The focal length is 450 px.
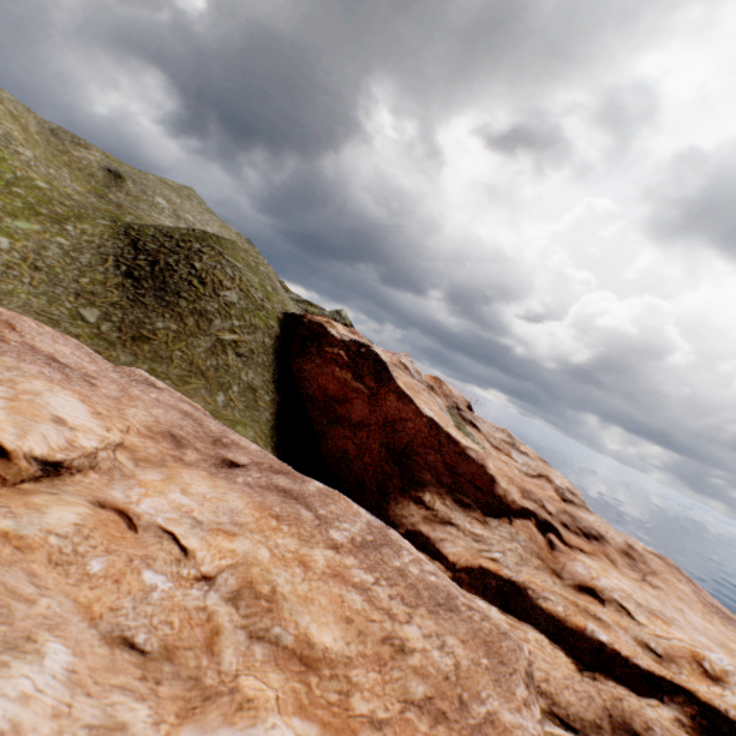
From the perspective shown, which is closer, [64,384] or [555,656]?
[64,384]

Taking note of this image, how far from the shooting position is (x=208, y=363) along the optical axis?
1218 inches

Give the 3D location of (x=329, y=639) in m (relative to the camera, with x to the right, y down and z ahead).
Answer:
(-1.18, 8.29, 13.75)

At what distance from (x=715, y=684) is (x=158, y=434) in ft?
100

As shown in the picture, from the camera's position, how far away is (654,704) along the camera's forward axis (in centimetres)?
2163

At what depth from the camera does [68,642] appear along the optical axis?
10294 mm

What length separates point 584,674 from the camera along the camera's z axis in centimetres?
2274

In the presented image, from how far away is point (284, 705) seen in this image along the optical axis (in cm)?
1132

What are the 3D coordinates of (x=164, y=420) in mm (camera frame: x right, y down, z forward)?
(-9718, 2508, 21194)

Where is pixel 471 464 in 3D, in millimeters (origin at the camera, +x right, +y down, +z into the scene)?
(7713, 7258, 34325)

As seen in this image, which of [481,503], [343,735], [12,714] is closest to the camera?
[12,714]

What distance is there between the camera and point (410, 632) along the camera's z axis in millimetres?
15057

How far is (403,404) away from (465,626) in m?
19.1

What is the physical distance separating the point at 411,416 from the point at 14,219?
31.7m

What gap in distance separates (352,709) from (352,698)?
0.30 m

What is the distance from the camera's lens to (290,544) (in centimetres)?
1700

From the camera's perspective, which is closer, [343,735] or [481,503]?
[343,735]

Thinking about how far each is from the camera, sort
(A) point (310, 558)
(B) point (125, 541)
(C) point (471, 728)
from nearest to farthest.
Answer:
(C) point (471, 728), (B) point (125, 541), (A) point (310, 558)

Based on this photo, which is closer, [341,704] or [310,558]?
[341,704]

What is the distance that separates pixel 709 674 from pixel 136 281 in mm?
42149

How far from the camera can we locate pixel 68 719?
28.9 feet

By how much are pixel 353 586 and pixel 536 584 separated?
51.2ft

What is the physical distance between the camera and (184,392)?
90.8 feet
